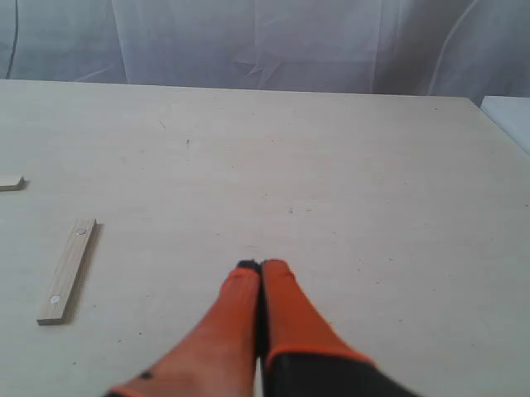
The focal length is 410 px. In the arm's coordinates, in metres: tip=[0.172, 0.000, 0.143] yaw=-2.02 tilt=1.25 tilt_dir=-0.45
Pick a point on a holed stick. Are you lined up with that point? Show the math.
Holed stick: at (67, 271)
Spot straight below the gripper: below the picture
Offset right in the picture ≈ -0.158 m
Offset up in the picture ≈ 0.147 m
Picture right, in the arm's axes = (cos(yaw), sin(yaw)) = (cos(-2.02), sin(-2.02)) = (-0.434, -0.901)
Picture up, in the arm's axes = (-sin(yaw), cos(yaw)) = (0.901, -0.434)
Move = offset right × picture right + offset up × picture up = -0.158 × (-0.434, -0.901) + 0.147 × (0.901, -0.434) = (0.201, 0.079) m
New position = tip + move = (0.172, 0.000) + (0.201, 0.079) = (0.373, 0.079) m
Length of the move = √(0.201² + 0.079²) = 0.216 m
Lined up (within 0.02 m)? 0.216 ≥ 0.02, so no
